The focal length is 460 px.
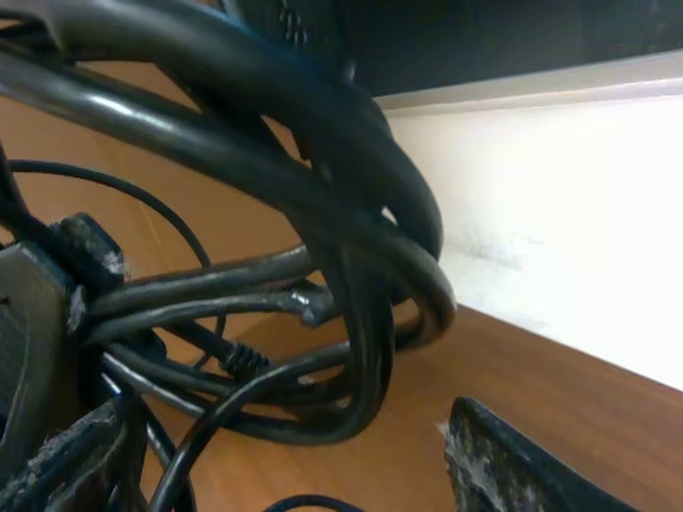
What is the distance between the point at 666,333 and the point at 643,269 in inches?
3.34

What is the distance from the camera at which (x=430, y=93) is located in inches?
30.03

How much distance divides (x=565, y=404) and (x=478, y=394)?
0.110 m

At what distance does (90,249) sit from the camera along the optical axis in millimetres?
102

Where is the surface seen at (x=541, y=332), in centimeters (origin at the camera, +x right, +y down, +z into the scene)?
(31.2, 12.0, 75.6)

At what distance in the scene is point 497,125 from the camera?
25.73 inches

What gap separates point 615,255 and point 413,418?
1.111 feet

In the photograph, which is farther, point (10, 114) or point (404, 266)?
point (10, 114)

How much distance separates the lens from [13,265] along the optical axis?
0.097 meters

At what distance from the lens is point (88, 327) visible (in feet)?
0.359

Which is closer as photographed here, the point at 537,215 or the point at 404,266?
the point at 404,266

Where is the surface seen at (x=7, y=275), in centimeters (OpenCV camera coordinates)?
(-7.6, 0.4, 9.8)

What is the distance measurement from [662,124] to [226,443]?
703 mm

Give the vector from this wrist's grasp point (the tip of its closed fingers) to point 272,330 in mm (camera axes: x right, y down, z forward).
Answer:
(-143, 128, 903)

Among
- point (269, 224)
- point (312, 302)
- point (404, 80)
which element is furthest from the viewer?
point (269, 224)

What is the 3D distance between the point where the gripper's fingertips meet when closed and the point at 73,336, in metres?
0.058

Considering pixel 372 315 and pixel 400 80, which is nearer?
pixel 372 315

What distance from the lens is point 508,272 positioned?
0.761 meters

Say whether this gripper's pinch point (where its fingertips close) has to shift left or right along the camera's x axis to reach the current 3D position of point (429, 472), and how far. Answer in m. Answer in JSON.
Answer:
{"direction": "right", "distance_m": 0.116}

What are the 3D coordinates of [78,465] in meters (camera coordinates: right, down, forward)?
(-0.038, 0.030, 0.063)

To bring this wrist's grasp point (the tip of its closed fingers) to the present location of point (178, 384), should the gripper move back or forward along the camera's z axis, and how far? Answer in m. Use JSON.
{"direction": "forward", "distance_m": 0.025}

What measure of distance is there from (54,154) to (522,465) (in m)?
0.875

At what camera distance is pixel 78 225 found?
0.103 meters

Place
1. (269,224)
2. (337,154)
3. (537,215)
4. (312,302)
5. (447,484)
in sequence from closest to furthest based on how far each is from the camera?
(337,154) < (312,302) < (447,484) < (537,215) < (269,224)

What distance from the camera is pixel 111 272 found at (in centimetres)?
10.4

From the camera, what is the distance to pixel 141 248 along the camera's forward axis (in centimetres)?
85.9

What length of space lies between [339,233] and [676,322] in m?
0.638
